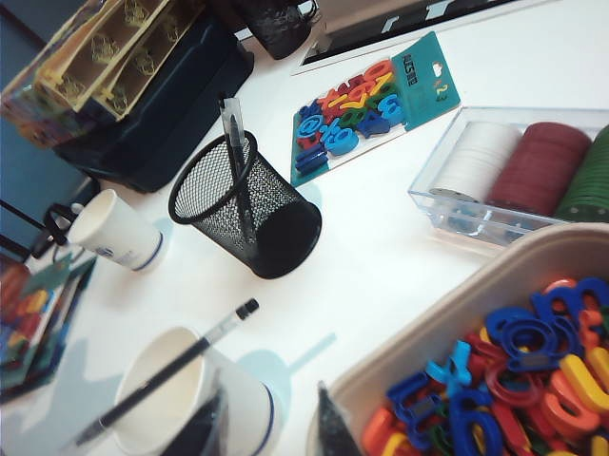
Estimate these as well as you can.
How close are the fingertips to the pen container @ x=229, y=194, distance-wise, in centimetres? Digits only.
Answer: 22.3
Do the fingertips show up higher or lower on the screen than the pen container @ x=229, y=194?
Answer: Lower
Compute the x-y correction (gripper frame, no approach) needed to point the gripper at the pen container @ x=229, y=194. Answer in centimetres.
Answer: left by 5.2, down by 5.8
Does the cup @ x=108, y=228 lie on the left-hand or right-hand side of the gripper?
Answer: left
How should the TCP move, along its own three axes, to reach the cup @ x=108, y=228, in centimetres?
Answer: left by 20.9, down by 15.9, forward by 32.2
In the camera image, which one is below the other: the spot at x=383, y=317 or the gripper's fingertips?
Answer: The gripper's fingertips
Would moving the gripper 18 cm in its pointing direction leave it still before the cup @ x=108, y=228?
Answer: Yes
